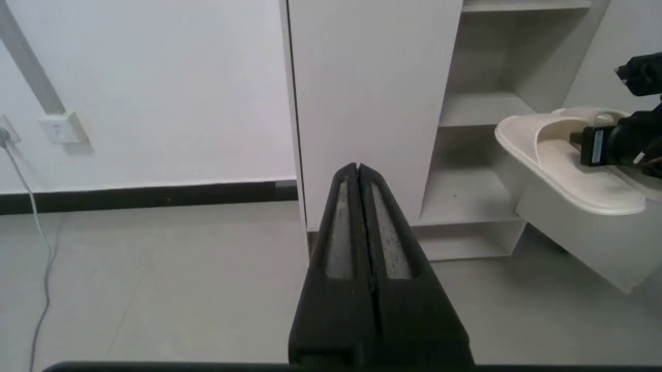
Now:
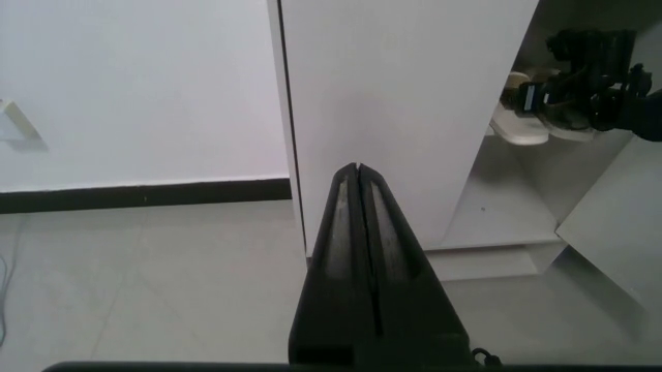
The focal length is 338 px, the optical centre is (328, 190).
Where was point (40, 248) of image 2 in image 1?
[78, 239]
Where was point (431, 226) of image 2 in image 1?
[406, 202]
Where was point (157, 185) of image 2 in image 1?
[180, 185]
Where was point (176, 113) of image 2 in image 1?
[202, 122]
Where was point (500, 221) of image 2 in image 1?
[465, 205]
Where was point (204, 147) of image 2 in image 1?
[222, 151]
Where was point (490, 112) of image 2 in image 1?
[438, 103]
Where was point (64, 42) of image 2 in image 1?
[122, 66]
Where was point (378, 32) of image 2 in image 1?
[355, 45]
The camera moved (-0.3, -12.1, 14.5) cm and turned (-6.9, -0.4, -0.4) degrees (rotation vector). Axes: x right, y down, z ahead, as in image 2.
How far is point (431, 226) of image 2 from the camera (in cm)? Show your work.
Match in image 1: (406, 202)
Lens distortion: small
Without the rotation = (406, 202) rotated by (6.9, 0.4, 0.4) degrees = (409, 162)
Disparity in y = 162 - 226 = -64 px
Pixels from centre = 162 - 190 = -28 px
Depth = (focal length · move down - pixels from centre · move ahead) / disparity = (338 · (-12.1) - (-28) · 14.5) / (-64) = (-4089.8 - (-406)) / (-64) = -3683.8 / (-64) = 57.6 cm
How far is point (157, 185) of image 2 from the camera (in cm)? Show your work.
Match in image 1: (180, 185)
Lens distortion: small
Without the rotation = (180, 185) rotated by (6.9, 0.4, 0.4) degrees = (182, 143)
Disparity in y = 143 - 185 = -42 px
Pixels from centre = 143 - 190 = -47 px
Depth = (focal length · move down - pixels from centre · move ahead) / disparity = (338 · (-12.1) - (-47) · 14.5) / (-42) = (-4089.8 - (-681.5)) / (-42) = -3408.3 / (-42) = 81.2 cm
